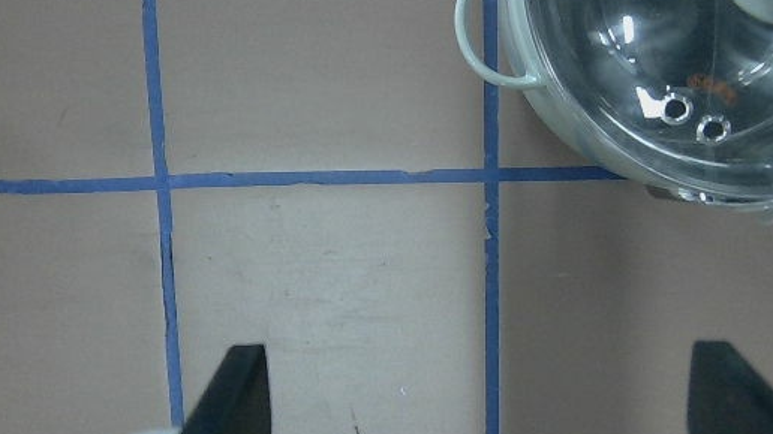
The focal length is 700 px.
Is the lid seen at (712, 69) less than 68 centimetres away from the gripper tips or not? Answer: Yes.
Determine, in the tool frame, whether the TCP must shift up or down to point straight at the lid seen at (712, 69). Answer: Up.
